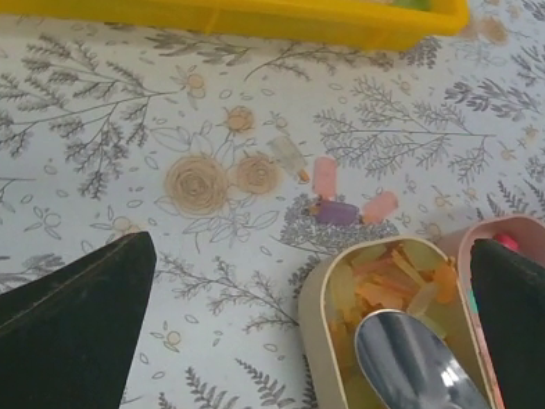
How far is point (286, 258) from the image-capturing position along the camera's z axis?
35.4 cm

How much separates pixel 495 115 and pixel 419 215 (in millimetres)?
131

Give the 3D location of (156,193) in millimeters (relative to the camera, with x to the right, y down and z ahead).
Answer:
(-70, -7, 336)

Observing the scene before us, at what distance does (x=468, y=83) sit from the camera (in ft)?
1.482

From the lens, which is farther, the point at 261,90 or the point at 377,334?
the point at 261,90

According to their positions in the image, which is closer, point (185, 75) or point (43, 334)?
point (43, 334)

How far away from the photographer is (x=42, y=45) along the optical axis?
0.334 meters

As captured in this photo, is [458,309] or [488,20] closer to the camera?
[458,309]

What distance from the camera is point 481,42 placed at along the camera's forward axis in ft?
1.546

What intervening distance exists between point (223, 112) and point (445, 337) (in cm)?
21.0

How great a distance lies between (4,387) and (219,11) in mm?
296

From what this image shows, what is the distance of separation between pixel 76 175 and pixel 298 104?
0.156 metres

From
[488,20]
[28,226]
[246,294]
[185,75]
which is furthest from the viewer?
[488,20]

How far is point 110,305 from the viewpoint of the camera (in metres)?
0.125

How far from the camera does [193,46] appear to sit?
36.9cm

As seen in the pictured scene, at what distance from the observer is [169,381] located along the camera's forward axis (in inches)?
12.26

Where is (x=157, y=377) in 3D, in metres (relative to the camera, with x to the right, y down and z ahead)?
(-0.063, 0.096, 0.310)

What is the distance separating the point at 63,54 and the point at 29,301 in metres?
0.274

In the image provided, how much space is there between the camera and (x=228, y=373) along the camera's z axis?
324mm

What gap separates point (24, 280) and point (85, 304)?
0.211 m

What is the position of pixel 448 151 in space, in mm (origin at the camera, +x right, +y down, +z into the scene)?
(141, -42, 425)

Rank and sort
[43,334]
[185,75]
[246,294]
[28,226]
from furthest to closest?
[185,75] → [246,294] → [28,226] → [43,334]

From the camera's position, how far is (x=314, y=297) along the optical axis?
32.0 cm
